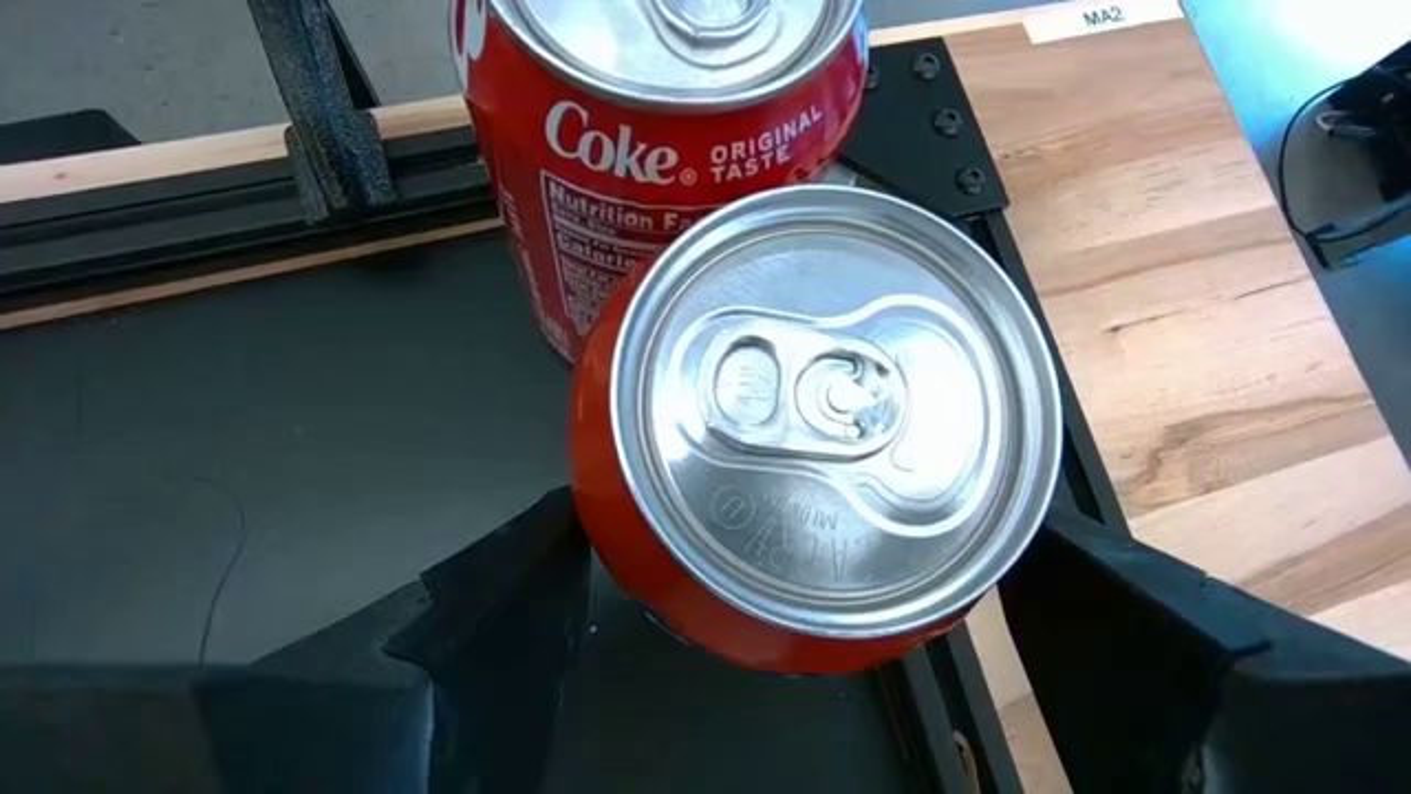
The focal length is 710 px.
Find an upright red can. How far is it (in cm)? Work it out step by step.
Location: (821, 420)
Edges: (642, 600), (989, 254)
Size in pixels = √((989 - 642)² + (600 - 254)²) = 490 px
Physical size ≈ 6.0 cm
Distance = focal length · physical size / size in pixels = 710 · 6.0 / 490 = 8.7 cm
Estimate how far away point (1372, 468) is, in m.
0.232
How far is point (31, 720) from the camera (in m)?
0.034
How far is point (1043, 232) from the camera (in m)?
0.235
